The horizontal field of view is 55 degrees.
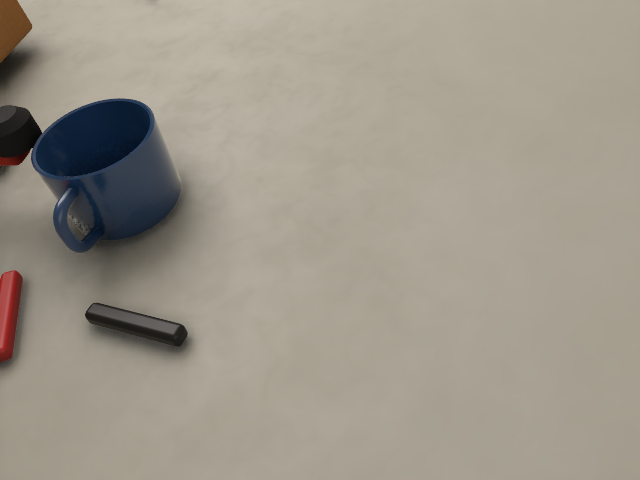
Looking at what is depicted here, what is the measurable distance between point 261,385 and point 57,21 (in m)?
0.711

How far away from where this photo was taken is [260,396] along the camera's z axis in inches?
16.67

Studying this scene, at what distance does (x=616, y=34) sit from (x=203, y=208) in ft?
1.509

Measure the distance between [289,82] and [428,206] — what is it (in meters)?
0.252

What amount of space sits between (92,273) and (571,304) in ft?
1.275

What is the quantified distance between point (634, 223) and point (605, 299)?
0.258 feet

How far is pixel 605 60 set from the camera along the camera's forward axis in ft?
1.997

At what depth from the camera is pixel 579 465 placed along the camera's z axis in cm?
35.7

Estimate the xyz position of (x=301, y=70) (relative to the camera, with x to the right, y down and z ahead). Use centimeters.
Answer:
(-2.1, -19.2, 69.1)

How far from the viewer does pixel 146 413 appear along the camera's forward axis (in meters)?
0.430

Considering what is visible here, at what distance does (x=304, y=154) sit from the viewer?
0.591 metres

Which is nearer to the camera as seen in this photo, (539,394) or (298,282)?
(539,394)

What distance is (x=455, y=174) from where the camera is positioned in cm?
53.7

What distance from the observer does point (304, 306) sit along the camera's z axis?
46.9cm

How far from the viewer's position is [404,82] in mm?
642

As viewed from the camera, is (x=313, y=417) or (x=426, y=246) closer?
(x=313, y=417)

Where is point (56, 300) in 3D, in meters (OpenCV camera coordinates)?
(-0.223, 0.051, 0.517)

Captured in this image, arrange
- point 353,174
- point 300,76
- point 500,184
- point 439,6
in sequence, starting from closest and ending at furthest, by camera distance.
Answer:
1. point 500,184
2. point 353,174
3. point 300,76
4. point 439,6

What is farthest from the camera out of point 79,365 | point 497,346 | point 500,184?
point 500,184

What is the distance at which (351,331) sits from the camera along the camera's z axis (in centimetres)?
44.6

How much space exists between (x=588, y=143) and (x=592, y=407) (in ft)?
0.830

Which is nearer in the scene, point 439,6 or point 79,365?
point 79,365

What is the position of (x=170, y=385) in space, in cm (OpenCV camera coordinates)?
(-10.8, 10.5, 44.2)
